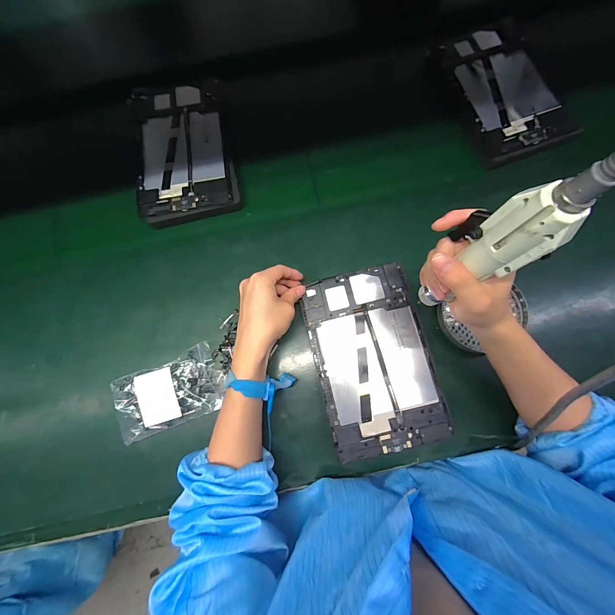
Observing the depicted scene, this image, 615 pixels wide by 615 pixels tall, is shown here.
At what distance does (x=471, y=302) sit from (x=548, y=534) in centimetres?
20.3

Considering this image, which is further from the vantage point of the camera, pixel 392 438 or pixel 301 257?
pixel 301 257

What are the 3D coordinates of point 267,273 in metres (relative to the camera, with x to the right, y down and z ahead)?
(-0.050, -0.042, 0.370)

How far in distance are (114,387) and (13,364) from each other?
184 mm

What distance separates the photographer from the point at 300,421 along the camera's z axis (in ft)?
1.36

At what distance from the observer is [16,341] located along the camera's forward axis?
46.0 cm

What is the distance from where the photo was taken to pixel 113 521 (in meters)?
0.40

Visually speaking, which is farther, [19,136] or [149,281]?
[19,136]

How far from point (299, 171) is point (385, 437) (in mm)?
434

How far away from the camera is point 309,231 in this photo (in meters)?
0.48

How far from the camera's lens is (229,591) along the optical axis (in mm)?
263

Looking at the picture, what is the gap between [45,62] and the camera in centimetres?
80.8

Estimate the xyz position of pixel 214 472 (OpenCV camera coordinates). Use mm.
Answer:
(-97, 172, 310)

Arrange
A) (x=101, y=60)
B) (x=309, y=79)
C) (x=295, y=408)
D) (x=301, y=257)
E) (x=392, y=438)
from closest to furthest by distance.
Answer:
(x=392, y=438) < (x=295, y=408) < (x=301, y=257) < (x=309, y=79) < (x=101, y=60)

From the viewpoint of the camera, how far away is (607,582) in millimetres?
203

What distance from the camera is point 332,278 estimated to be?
423mm

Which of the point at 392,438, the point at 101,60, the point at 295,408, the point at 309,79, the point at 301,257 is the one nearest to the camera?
the point at 392,438

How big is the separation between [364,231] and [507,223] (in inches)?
10.92

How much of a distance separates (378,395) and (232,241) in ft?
1.05

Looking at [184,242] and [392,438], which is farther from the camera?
[184,242]

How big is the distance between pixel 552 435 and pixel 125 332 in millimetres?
566

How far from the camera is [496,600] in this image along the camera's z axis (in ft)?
0.63

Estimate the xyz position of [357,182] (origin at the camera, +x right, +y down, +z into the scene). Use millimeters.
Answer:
(82, -207, 492)
